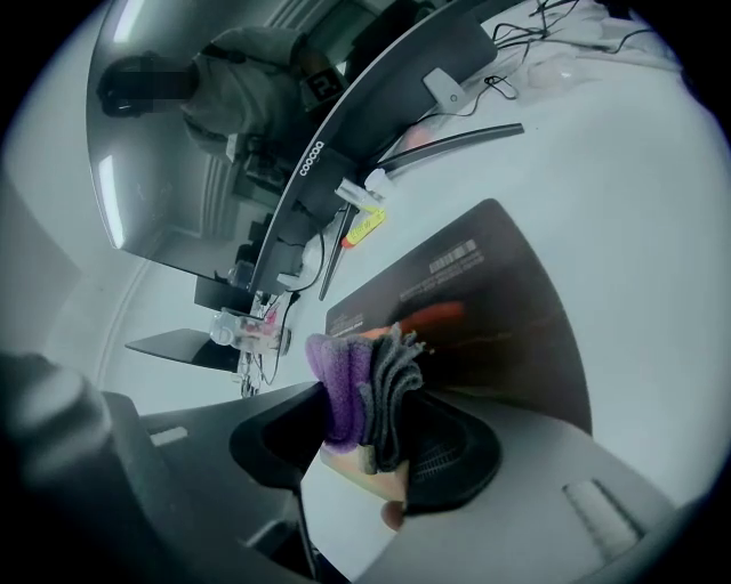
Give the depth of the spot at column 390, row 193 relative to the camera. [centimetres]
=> 21.4 cm
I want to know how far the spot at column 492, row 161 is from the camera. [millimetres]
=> 103 mm
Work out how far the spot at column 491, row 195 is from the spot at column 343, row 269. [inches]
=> 8.1 in
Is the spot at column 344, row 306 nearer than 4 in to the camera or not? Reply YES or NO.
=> NO
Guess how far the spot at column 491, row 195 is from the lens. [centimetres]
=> 10.1 cm
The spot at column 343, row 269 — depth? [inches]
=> 10.2 in
